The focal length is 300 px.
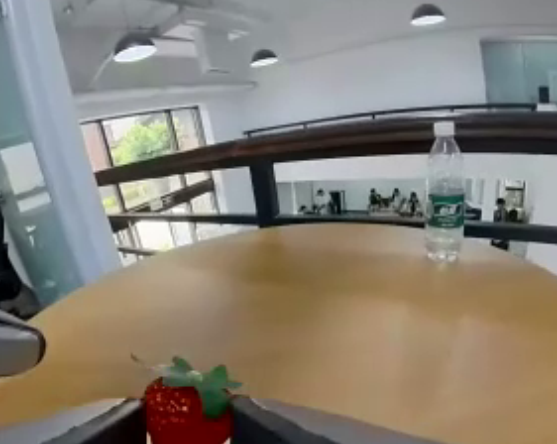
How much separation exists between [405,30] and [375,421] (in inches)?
278.72

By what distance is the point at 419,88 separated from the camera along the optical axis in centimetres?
604.7

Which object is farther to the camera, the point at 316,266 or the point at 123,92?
the point at 123,92

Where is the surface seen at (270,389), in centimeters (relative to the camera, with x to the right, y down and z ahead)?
(-0.1, 18.1, 30.1)

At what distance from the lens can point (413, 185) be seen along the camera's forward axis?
19.505 ft

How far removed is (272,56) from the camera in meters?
6.219

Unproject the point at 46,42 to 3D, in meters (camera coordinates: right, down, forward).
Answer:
(-0.867, -0.764, 0.883)

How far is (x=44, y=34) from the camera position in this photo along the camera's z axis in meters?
0.873

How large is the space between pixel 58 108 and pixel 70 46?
13.195 ft

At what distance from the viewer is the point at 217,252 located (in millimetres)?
693

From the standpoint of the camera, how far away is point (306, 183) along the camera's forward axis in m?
6.684

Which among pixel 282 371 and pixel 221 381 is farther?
pixel 282 371

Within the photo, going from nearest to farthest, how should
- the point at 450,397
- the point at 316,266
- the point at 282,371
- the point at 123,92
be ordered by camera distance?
the point at 450,397 → the point at 282,371 → the point at 316,266 → the point at 123,92

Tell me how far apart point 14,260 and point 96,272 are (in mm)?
1337

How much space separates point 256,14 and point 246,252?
21.433ft

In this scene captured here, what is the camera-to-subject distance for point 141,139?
5.499m

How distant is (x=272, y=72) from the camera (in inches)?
276.99

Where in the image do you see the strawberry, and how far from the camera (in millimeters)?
(187, 419), 88 millimeters
